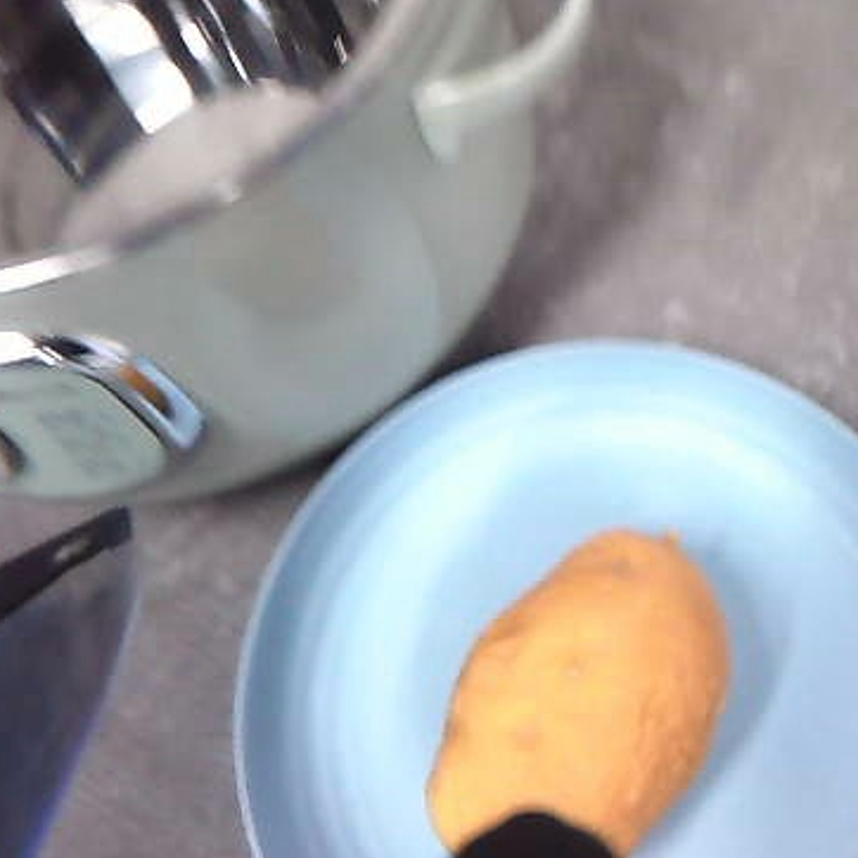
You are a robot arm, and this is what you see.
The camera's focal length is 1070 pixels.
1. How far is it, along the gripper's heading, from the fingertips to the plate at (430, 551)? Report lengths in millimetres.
Approximately 171 millimetres.
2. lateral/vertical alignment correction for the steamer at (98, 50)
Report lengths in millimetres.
Shift it 154 millimetres left and 26 millimetres up.
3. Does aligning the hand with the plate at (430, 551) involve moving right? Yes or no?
No.
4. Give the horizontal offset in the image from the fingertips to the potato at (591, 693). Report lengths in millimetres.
It's 18 millimetres right.
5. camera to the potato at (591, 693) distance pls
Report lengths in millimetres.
It's about 252 millimetres away.
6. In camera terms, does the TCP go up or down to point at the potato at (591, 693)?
Should be down.
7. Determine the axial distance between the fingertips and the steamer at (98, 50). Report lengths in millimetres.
292 millimetres.
